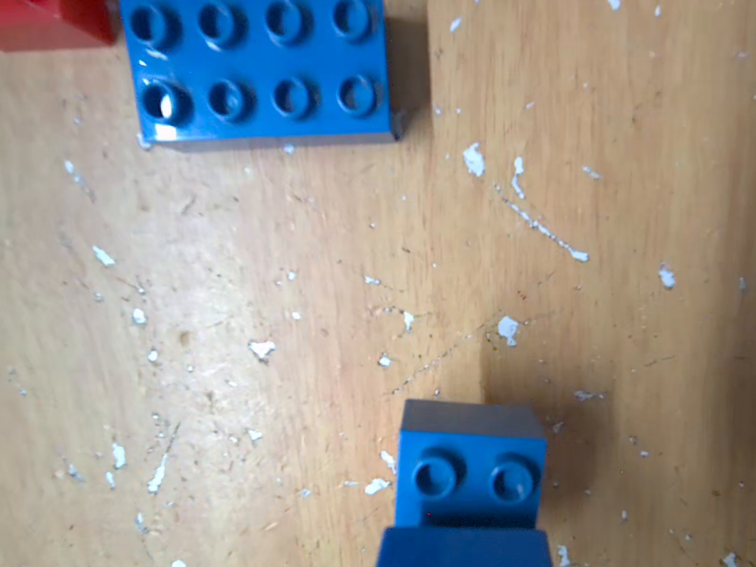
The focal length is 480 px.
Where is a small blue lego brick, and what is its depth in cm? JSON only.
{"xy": [473, 452], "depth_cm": 9.9}
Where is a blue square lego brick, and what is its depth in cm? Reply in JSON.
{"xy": [264, 64], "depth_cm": 11.8}
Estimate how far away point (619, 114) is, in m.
0.140
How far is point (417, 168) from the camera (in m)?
0.142
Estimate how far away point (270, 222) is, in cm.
14.4
